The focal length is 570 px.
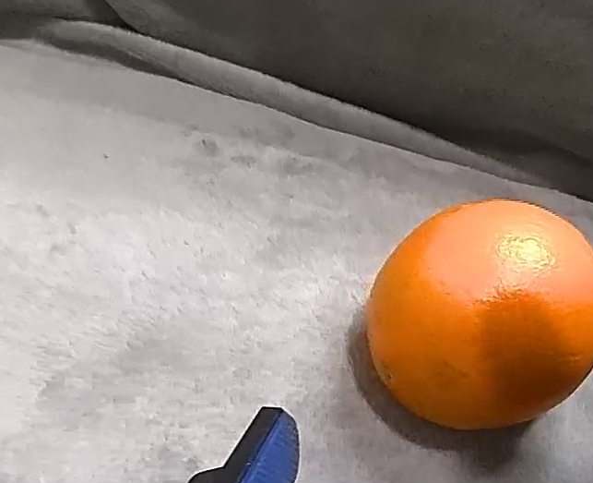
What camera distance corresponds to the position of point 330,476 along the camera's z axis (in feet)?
0.474

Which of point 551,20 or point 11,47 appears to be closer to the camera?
point 551,20

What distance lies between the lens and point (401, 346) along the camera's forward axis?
0.139 meters

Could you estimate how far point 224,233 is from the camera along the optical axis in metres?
0.189

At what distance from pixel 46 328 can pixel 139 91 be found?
11.1 centimetres

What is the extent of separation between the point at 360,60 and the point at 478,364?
15.0 centimetres

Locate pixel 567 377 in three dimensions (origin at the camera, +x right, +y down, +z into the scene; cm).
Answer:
(7.1, 3.7, 13.5)

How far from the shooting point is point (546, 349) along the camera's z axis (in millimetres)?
129

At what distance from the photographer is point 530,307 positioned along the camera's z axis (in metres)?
0.129

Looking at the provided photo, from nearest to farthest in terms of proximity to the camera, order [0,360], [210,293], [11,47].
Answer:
[0,360], [210,293], [11,47]

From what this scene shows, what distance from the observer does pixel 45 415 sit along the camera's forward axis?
0.446 feet

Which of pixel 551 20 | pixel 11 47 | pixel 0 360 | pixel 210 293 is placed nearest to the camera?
pixel 0 360

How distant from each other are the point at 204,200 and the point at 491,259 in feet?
0.338

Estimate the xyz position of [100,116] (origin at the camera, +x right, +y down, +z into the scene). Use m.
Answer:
(-0.079, -0.047, 0.209)

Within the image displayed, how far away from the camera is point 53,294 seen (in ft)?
0.520

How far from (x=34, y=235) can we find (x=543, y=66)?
20.3 centimetres

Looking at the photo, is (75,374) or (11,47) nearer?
(75,374)

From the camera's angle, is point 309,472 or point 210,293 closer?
point 309,472

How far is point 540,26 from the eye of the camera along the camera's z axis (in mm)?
198

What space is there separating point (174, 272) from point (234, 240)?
0.080 ft

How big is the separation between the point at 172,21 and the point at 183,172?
0.257 ft

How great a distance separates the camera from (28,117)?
199 millimetres

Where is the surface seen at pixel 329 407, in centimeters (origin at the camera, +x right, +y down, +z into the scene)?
(0.8, 4.7, 15.8)
